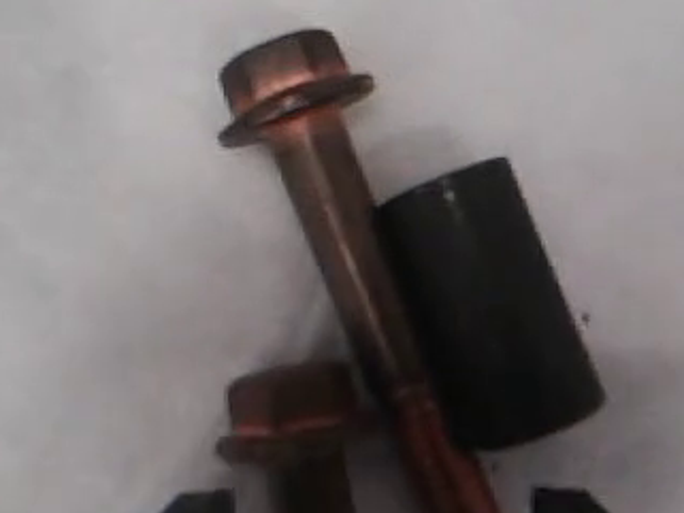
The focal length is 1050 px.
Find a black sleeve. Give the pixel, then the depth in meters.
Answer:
[489, 313], 0.119 meters

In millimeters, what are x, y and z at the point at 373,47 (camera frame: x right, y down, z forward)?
(4, -27, 137)

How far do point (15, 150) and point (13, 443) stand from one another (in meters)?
0.035

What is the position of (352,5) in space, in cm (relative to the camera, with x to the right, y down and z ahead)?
(0.1, -3.3, 13.7)

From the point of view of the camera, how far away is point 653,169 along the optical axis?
14.1cm

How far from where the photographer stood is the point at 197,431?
0.129m

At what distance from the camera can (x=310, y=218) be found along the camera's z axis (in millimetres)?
123

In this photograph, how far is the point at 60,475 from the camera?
0.127m

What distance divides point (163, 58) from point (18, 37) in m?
0.017

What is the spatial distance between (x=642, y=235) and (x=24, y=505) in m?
0.085

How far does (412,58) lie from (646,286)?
0.043m

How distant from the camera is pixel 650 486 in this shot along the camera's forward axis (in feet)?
0.447

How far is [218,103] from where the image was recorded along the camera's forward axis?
0.134 meters

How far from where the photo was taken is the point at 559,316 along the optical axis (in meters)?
0.123

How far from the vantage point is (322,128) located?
12.2cm
